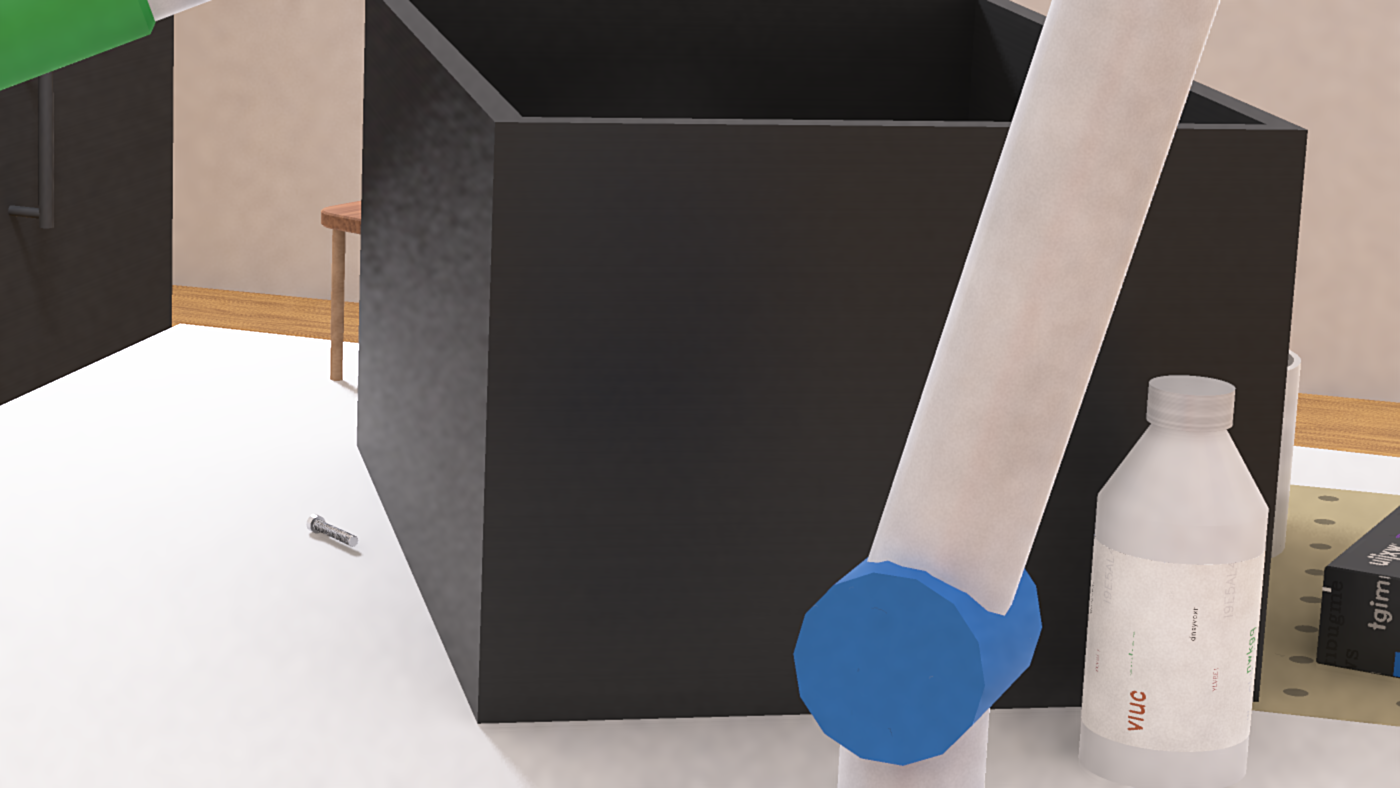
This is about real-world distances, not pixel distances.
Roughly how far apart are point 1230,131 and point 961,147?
0.333 feet

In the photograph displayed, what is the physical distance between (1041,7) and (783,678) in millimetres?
3453

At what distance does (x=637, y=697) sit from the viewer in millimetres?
1232

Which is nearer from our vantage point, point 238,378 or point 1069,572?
point 1069,572

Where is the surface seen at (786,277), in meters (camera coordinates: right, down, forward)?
(0.031, -0.042, 1.206)

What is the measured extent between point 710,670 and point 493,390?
0.443ft

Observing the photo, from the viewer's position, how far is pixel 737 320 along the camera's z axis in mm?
1206

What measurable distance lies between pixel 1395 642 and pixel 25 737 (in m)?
0.526

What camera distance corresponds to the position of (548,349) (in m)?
1.194

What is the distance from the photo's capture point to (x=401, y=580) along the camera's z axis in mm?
1392

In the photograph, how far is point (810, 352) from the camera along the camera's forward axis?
1.214 metres

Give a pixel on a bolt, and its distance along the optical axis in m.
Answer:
(330, 530), 1.441 m

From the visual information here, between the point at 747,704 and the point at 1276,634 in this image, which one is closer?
the point at 747,704

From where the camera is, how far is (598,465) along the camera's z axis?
1208 millimetres

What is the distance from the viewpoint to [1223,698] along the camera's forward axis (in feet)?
3.875

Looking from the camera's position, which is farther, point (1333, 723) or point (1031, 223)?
point (1333, 723)

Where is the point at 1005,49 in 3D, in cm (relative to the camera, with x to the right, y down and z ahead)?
(14.1, -15.9, 155.5)

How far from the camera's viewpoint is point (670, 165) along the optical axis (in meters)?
1.187
